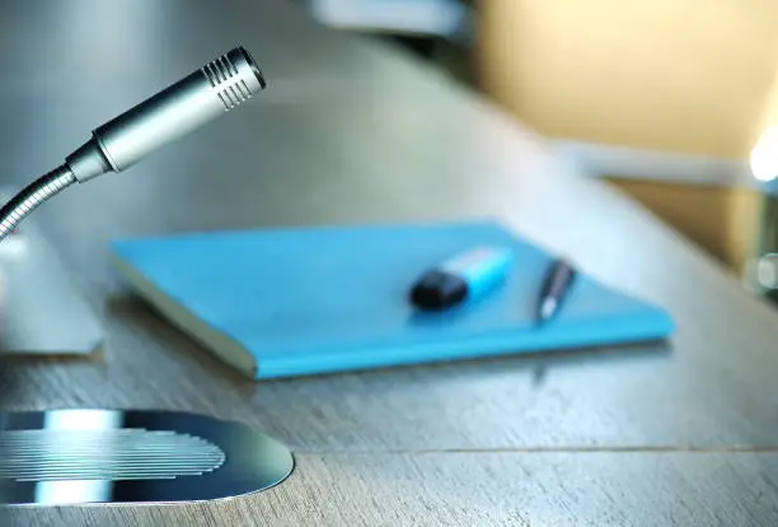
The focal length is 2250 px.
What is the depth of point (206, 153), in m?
1.62
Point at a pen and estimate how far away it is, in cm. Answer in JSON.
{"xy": [554, 289], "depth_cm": 129.7}
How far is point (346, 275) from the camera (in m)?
1.31
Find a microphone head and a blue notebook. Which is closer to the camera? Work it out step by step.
Microphone head: at (169, 115), depth ~ 98.7 cm
Blue notebook: at (364, 298), depth ~ 126.6 cm
Compare the depths: 98.7 < 126.6
Answer: microphone head
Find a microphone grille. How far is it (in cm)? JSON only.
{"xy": [233, 78], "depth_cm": 96.5}
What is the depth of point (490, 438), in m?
1.13
